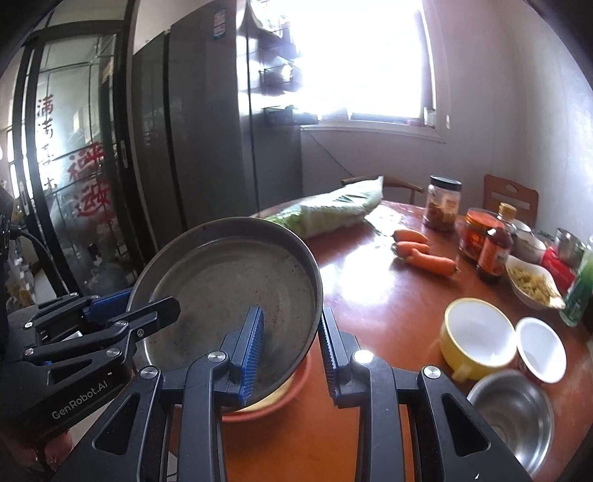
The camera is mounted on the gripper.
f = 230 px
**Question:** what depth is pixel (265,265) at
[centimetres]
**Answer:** approx. 16.1 centimetres

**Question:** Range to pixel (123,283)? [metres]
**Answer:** approx. 1.173 metres

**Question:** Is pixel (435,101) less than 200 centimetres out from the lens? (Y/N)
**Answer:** Y

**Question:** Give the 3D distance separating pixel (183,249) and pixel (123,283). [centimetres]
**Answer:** approx. 143.2 centimetres

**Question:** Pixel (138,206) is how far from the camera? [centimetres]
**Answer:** approx. 134.7 centimetres

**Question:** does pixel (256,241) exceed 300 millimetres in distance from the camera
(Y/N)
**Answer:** N

